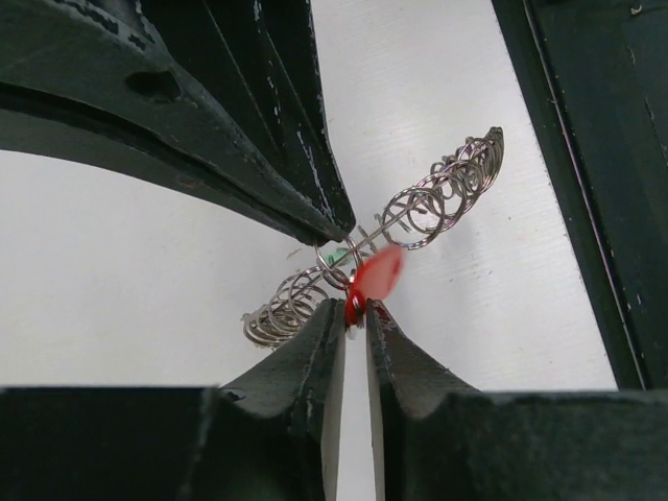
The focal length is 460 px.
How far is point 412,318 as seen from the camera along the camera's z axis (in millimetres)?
391

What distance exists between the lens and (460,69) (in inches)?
15.66

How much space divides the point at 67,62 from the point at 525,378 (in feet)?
1.242

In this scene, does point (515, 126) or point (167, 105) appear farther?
point (515, 126)

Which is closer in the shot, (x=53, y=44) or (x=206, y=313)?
(x=53, y=44)

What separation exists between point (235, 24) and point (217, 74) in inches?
0.59

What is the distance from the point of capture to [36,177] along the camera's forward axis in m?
0.501

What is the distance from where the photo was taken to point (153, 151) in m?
0.105

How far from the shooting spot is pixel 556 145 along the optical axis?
14.99 inches

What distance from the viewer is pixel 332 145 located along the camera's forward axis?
0.423 m

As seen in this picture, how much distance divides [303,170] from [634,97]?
35.9cm

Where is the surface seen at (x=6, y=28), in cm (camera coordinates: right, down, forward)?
(-4.6, -3.2, 6.7)

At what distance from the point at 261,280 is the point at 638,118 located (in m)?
0.355

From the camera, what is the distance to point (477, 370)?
37.5 centimetres

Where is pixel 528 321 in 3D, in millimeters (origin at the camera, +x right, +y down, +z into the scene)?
(162, 60, 368)

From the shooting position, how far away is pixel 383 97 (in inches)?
16.30

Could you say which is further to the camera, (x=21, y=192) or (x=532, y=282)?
(x=21, y=192)

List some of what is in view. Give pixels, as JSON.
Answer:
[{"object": "tiny red-headed metal key", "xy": [379, 273]}]
